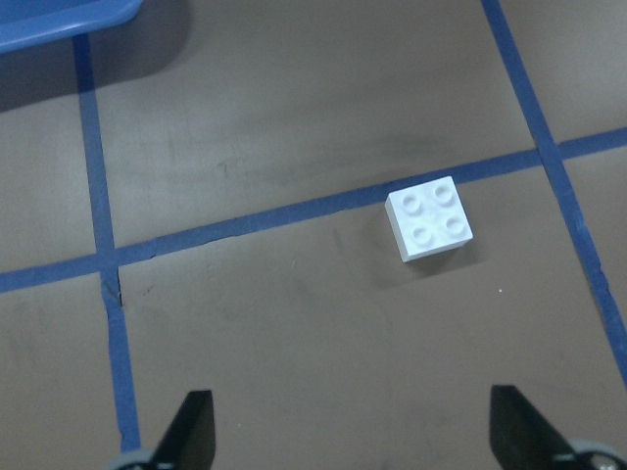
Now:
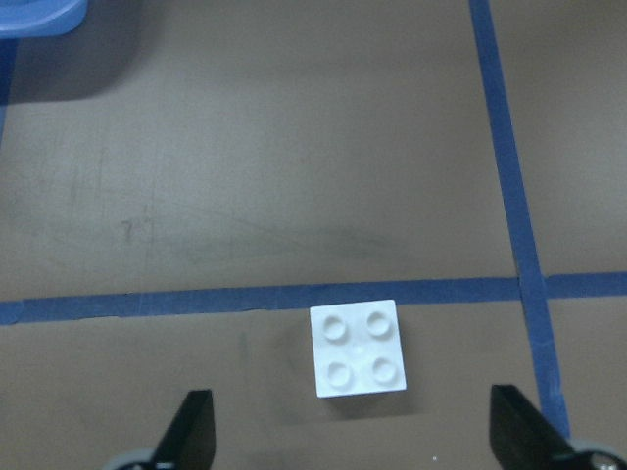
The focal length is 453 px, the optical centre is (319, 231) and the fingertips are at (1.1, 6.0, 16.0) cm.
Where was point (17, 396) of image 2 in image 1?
[170, 309]
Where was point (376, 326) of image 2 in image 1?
[442, 197]
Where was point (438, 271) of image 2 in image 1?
[475, 155]
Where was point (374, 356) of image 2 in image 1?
[445, 218]
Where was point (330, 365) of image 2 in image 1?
[414, 231]
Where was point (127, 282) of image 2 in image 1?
[235, 209]
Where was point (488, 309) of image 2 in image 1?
[519, 176]
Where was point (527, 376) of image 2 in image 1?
[558, 219]
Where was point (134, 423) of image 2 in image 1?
[267, 310]
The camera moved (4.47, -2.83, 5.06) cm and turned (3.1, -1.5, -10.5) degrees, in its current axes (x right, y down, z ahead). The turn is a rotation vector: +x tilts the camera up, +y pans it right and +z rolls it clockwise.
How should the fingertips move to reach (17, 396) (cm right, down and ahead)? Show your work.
Match in image 1: (170, 309)
Lens distortion: small
Without the rotation = (170, 309) rotated by (-3.1, 1.5, 10.5) degrees = (168, 306)
Shift in x = 168 − 17 = 151 px
Pixels from centre = 168 − 319 = -151 px
Depth = (focal length × move right − pixels from centre × move ahead) / shift = (453 × 4.47 − (-151) × 5.06) / 151 = (2024.91 − (-764.06)) / 151 = 2788.97 / 151 = 18.5 cm
Right of the camera = (x − centre x) × depth / focal length = (17 − 319) × 18.5 / 453 = -12.3 cm
Down from the camera = (y − centre y) × depth / focal length = (396 − 231) × 18.5 / 453 = 6.7 cm
Offset = (right, down, depth) − fingertips = (-12.3, 6.7, 18.5) − (1.1, 6.0, 16.0) = (-13.4, 0.7, 2.5) cm
Would closing now pinch that exact spot? no
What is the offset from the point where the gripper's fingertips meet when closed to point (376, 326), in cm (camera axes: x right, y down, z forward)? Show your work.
Match in image 1: (442, 197)
Lens distortion: small
Without the rotation = (442, 197) rotated by (-3.1, 1.5, 10.5) degrees = (457, 245)
Shift in x = 457 − 376 = 81 px
Pixels from centre = 457 − 319 = 138 px
Depth = (focal length × move right − pixels from centre × move ahead) / shift = (453 × 4.47 − 138 × 5.06) / 81 = (2024.91 − 698.28) / 81 = 1326.63 / 81 = 16.4 cm
Right of the camera = (x − centre x) × depth / focal length = (376 − 319) × 16.4 / 453 = 2.1 cm
Down from the camera = (y − centre y) × depth / focal length = (326 − 231) × 16.4 / 453 = 3.4 cm
Offset = (right, down, depth) − fingertips = (2.1, 3.4, 16.4) − (1.1, 6.0, 16.0) = (1.0, -2.6, 0.4) cm
Would closing now pinch that exact spot? no
